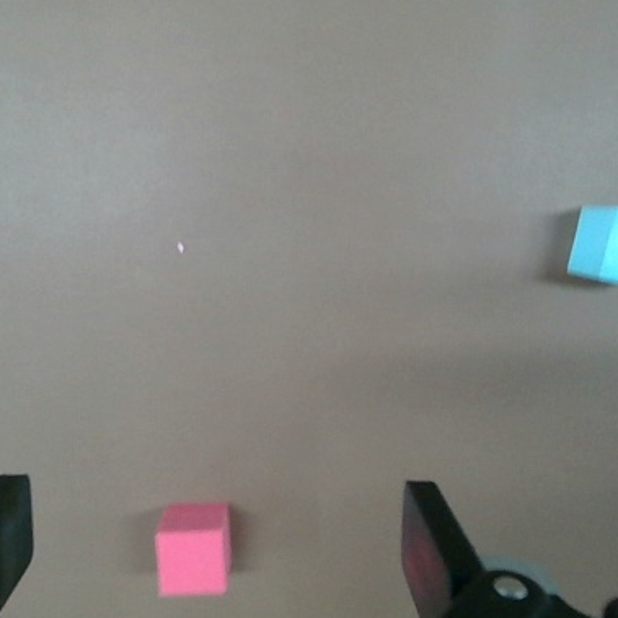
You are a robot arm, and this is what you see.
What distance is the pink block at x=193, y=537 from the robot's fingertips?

About 440 millimeters from the pink block at x=193, y=537.

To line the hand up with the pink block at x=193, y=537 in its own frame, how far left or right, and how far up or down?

Move the gripper 48 millimeters left and 208 millimeters down.

